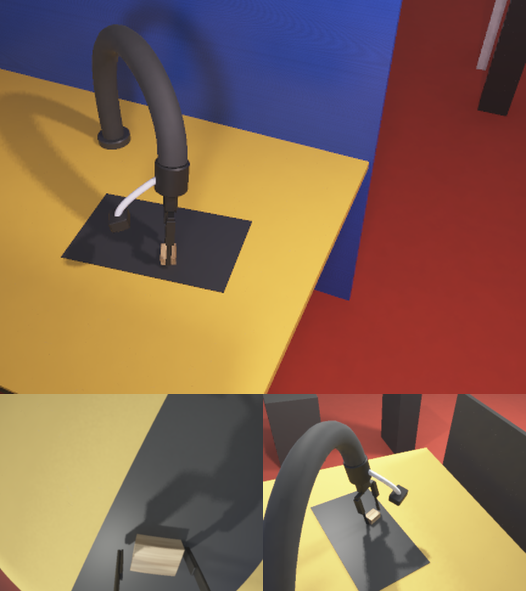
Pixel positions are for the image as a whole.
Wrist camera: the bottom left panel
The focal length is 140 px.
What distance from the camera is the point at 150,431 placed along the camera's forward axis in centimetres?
12.1

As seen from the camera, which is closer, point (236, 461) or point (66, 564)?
point (236, 461)

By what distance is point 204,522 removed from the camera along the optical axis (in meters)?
0.127

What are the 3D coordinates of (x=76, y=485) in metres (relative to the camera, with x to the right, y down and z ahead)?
(-0.057, -0.008, 0.141)

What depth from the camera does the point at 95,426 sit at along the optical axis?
12.8 cm

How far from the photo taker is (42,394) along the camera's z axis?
129mm

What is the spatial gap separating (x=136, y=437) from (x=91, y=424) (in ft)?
0.158

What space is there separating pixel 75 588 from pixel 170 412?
9.97 inches

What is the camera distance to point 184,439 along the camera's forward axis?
0.386 feet

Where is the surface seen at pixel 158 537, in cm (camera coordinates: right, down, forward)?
(2.7, 4.5, 13.4)

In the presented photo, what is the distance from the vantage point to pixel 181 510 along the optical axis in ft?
0.422

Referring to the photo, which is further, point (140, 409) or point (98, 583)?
point (98, 583)

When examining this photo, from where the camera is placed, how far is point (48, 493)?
0.148 meters

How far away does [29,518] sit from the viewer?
0.159 metres

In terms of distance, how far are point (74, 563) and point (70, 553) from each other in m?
0.016

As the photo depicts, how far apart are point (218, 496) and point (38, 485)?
7.87 inches

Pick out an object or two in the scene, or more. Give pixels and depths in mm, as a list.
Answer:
- block (156, 555): 117 mm
